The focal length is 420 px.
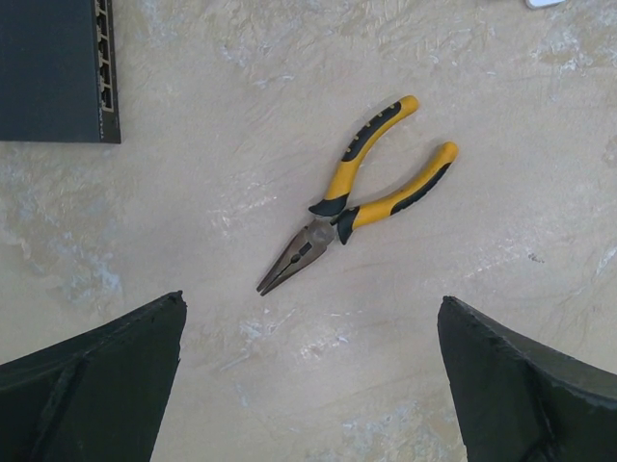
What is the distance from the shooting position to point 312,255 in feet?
0.914

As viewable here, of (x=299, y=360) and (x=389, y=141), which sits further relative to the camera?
(x=299, y=360)

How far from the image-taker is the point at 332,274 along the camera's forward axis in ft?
0.956

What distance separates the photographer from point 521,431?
83 mm

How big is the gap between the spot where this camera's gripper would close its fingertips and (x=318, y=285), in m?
0.146

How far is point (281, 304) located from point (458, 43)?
21.2 centimetres

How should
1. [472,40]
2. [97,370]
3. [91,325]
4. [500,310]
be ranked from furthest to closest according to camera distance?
[91,325]
[500,310]
[472,40]
[97,370]

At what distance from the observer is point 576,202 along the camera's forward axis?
27.2cm

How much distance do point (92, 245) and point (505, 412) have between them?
0.289 metres

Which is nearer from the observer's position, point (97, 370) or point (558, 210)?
point (97, 370)

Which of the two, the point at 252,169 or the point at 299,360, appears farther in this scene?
the point at 299,360

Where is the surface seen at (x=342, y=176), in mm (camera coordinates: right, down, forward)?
(22, -35, 264)

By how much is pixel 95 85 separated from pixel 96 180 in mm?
66

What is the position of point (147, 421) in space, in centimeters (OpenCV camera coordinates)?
(-4.5, 5.3, 11.7)

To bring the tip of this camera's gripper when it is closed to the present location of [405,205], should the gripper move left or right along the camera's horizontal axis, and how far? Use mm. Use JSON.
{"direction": "right", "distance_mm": 62}

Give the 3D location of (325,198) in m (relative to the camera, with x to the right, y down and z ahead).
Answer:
(0.011, -0.021, 0.271)

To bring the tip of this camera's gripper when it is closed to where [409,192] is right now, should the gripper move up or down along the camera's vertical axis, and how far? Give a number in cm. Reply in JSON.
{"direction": "up", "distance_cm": 5.1}

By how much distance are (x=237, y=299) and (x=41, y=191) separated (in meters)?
0.154

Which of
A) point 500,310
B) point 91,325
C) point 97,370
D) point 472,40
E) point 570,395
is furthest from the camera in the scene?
point 91,325

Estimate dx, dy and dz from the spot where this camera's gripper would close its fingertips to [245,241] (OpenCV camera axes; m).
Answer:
(-0.045, -0.018, 0.143)

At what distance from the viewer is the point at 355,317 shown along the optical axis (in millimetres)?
296

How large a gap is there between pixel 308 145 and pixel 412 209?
3.25 inches

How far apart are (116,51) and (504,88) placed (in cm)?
25.5

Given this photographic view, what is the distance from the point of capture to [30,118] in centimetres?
26.2

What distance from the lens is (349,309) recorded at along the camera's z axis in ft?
0.967

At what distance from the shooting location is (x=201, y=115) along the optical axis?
11.00 inches

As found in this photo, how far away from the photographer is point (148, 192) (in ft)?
0.953
